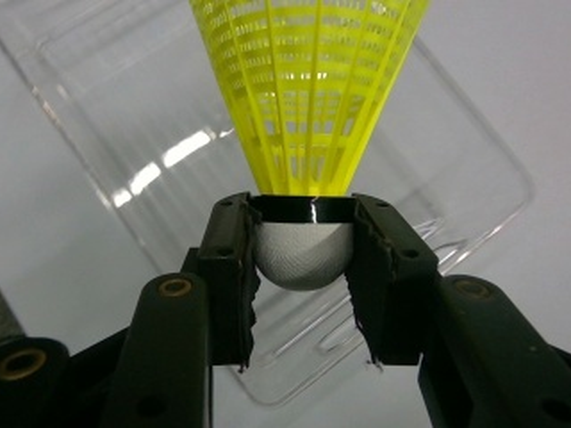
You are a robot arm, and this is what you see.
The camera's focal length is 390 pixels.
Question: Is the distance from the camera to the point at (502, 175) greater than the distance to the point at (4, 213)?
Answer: Yes

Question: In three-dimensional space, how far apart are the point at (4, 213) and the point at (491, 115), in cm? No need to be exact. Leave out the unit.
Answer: 32

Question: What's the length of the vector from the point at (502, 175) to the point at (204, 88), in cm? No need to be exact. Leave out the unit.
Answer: 20

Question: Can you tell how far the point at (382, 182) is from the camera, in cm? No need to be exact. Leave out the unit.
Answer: 25

